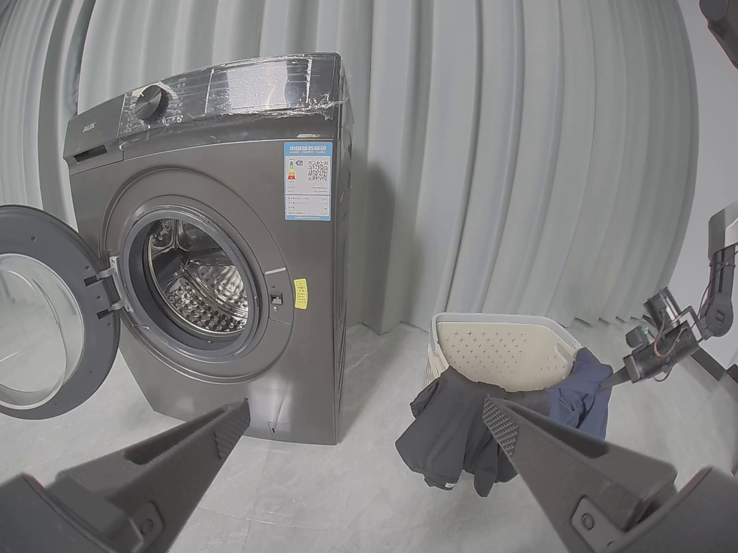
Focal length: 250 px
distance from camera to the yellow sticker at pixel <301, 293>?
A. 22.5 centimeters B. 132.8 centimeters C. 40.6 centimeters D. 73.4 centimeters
C
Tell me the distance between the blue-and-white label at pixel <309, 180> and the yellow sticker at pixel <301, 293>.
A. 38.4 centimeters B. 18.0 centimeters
B
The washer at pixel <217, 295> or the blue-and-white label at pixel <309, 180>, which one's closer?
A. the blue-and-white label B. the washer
A
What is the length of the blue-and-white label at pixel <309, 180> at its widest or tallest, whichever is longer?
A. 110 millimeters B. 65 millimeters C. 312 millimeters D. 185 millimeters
A
